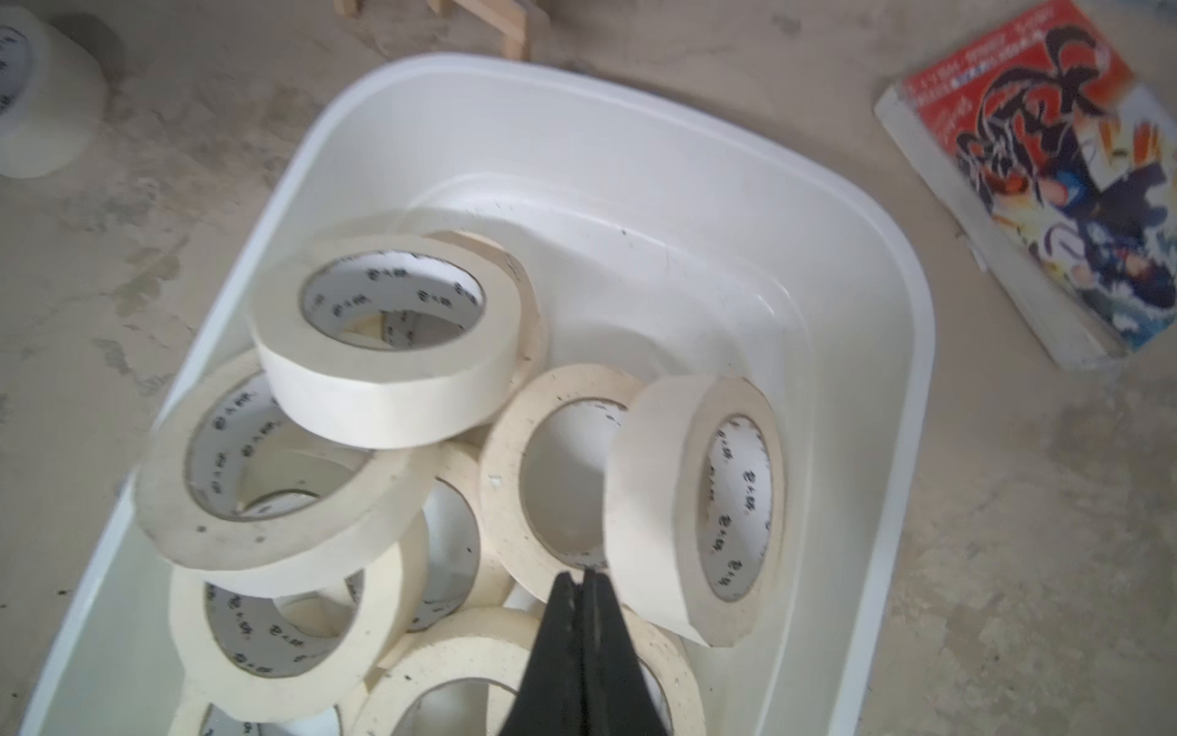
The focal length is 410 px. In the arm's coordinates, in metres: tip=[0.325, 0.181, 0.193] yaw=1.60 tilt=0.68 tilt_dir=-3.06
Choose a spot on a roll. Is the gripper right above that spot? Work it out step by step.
Roll: at (386, 400)
Spot straight below the gripper: (596, 511)
Error right in the image ≈ -0.082 m
Error up in the image ≈ 0.051 m
Image right, in the arm's axes = (cos(yaw), sin(yaw)) = (cos(1.60), sin(1.60)) = (-0.029, 1.000)
Image up, in the arm's axes = (-sin(yaw), cos(yaw)) = (-1.000, -0.029)
Move = error right · image right + error up · image up = -0.082 · (-0.029, 1.000) + 0.051 · (-1.000, -0.029) = (-0.049, -0.083) m
New position = tip + move = (0.325, 0.181) + (-0.049, -0.083) = (0.276, 0.098) m
Length of the move = √((-0.049)² + (-0.083)²) = 0.096 m
Lined up (within 0.02 m)? 0.096 ≥ 0.02, so no
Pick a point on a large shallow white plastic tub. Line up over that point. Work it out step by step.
Large shallow white plastic tub: at (700, 251)
Spot straight below the gripper: (596, 511)
Error right in the image ≈ 0.074 m
Error up in the image ≈ 0.162 m
Image right, in the arm's axes = (cos(yaw), sin(yaw)) = (cos(1.60), sin(1.60)) = (-0.029, 1.000)
Image up, in the arm's axes = (-sin(yaw), cos(yaw)) = (-1.000, -0.029)
Move = error right · image right + error up · image up = 0.074 · (-0.029, 1.000) + 0.162 · (-1.000, -0.029) = (-0.164, 0.069) m
New position = tip + move = (0.325, 0.181) + (-0.164, 0.069) = (0.161, 0.250) m
Length of the move = √((-0.164)² + 0.069²) = 0.178 m
Already lined up (within 0.02 m)? 0.178 ≥ 0.02, so no
